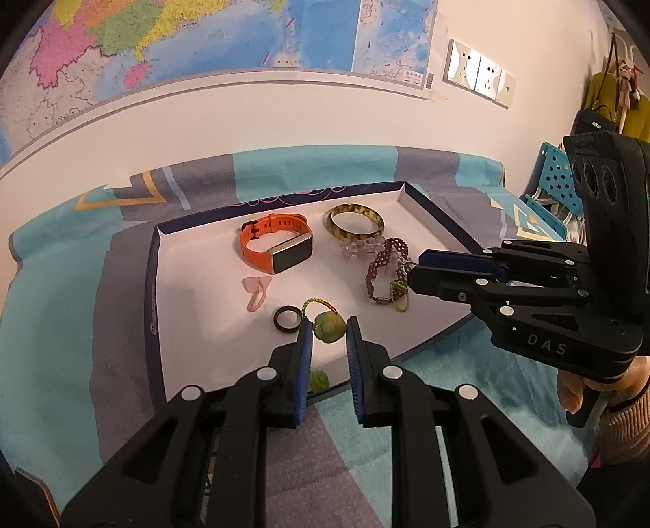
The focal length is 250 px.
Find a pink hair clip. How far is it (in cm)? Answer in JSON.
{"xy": [256, 293], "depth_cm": 18.9}
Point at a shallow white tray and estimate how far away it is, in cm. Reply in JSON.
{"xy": [191, 301], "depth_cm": 17.6}
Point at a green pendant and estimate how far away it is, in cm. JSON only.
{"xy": [329, 327], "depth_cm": 12.3}
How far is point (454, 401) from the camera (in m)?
0.064
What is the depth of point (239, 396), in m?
0.067
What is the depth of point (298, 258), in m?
0.214
